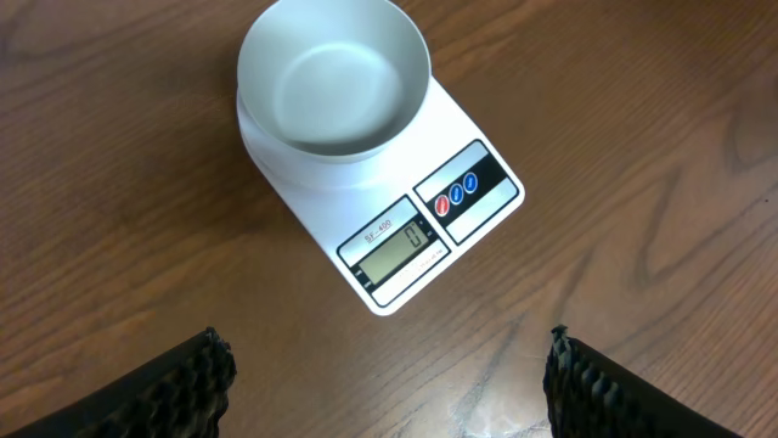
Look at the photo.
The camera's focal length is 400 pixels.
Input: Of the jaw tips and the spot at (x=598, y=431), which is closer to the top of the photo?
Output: The jaw tips.
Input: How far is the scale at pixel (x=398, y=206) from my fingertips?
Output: 20.4 cm.
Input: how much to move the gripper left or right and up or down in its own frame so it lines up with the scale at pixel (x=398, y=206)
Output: Right 0.5 cm / down 4.9 cm.
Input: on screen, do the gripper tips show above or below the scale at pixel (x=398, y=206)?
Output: Below.
